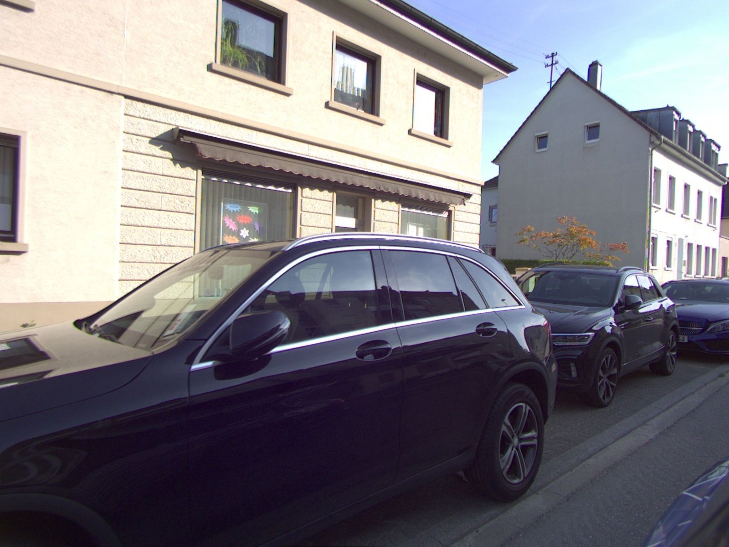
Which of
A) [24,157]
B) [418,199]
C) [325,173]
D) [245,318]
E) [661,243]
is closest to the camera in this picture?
[245,318]

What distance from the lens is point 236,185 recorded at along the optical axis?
28.5 ft

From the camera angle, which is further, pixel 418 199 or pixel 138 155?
pixel 418 199

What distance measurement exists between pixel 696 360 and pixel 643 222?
56.6 feet

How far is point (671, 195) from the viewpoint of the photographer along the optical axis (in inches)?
986

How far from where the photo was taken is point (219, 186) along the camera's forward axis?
333 inches

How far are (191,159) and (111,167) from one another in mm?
1273

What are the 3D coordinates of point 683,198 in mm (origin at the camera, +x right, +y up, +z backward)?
(17595, 4018, -26350)

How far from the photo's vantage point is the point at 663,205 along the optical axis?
24036 mm

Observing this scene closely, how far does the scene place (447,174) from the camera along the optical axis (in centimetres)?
1215

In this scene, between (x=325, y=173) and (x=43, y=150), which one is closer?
(x=43, y=150)

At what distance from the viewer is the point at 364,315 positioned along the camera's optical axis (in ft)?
12.8

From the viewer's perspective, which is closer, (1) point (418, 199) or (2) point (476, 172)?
(1) point (418, 199)

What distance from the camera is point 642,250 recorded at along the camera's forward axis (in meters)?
23.0

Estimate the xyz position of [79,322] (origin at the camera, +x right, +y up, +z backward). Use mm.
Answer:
(-1645, -272, -2499)

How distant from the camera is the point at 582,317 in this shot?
5.20m

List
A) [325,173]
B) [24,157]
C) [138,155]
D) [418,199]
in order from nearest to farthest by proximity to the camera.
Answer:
[24,157], [138,155], [325,173], [418,199]

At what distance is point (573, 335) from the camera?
5.01 m

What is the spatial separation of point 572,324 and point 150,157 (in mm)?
6375

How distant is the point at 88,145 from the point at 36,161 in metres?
0.72

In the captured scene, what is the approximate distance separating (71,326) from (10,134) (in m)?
5.07

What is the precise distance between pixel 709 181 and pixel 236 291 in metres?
36.3

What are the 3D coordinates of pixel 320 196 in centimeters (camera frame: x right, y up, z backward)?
(-92, 153, -930)
